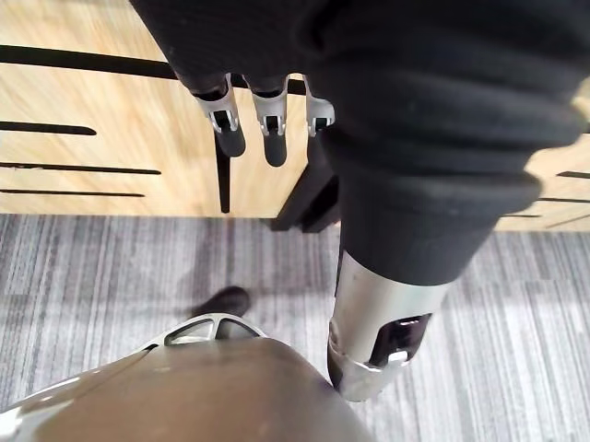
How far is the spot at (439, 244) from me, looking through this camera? About 60 millimeters
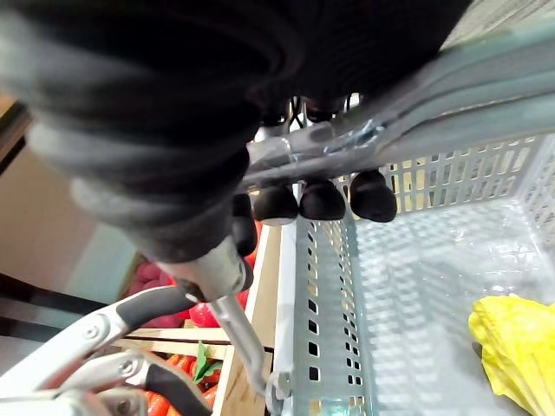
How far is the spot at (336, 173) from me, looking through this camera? About 102 millimeters
